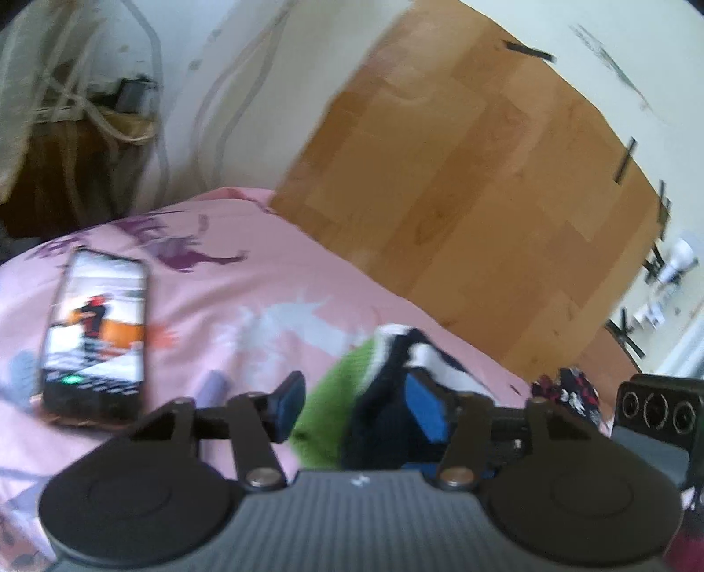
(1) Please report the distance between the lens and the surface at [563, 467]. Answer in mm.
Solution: 54 mm.
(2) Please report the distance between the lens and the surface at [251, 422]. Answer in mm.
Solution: 81 mm.
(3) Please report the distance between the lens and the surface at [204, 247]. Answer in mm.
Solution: 342 mm.
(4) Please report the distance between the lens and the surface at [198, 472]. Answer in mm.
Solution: 55 mm.
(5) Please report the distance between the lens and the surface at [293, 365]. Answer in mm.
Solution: 282 mm.
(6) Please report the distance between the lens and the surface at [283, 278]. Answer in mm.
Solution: 396 mm.
